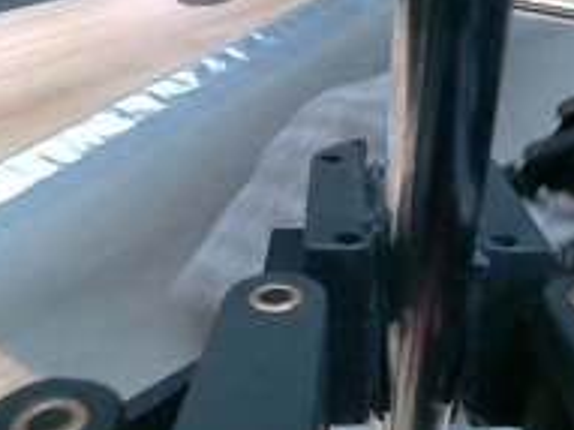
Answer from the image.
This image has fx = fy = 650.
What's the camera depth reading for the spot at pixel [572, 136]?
approximately 221 millimetres
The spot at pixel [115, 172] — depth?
approximately 334 millimetres
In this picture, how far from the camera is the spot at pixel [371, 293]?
approximately 82 millimetres
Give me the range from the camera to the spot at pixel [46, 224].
approximately 302 millimetres
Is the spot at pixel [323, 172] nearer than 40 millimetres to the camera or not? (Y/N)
N
